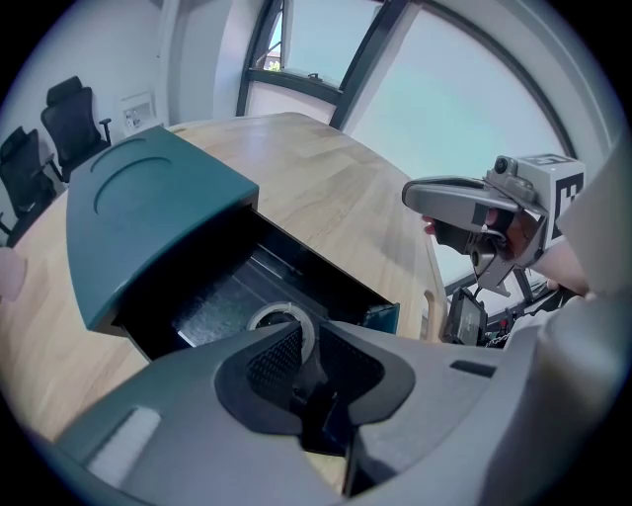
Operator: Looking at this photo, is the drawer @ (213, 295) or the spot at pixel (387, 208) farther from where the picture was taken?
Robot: Probably the spot at pixel (387, 208).
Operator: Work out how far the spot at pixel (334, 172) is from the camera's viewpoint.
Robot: Maybe 329 mm.
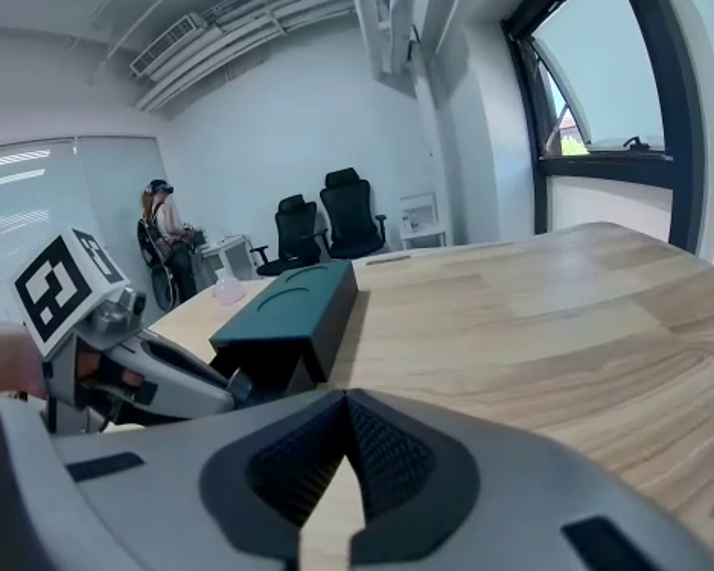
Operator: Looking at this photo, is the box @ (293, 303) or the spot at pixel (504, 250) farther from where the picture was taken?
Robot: Probably the spot at pixel (504, 250).
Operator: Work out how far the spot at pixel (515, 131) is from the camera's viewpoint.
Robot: Maybe 1049 mm.
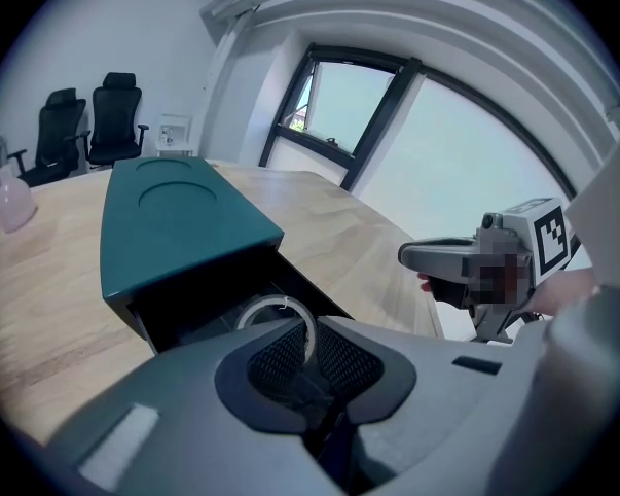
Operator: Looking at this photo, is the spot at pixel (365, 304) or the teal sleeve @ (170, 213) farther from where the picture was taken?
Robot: Probably the spot at pixel (365, 304).
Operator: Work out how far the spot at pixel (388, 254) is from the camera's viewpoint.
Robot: Maybe 412 mm.
